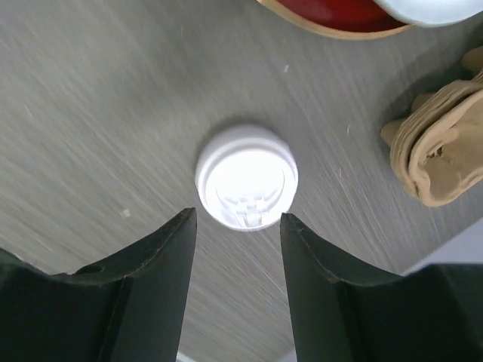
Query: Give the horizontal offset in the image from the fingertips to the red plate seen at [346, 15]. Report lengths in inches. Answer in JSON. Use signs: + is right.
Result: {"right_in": 3.4}
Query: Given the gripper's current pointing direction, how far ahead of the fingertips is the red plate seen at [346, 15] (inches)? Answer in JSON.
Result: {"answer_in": 6.8}
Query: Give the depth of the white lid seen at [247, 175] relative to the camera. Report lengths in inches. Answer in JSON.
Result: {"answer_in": 9.9}
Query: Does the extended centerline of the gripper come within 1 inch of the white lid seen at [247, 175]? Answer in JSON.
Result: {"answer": false}
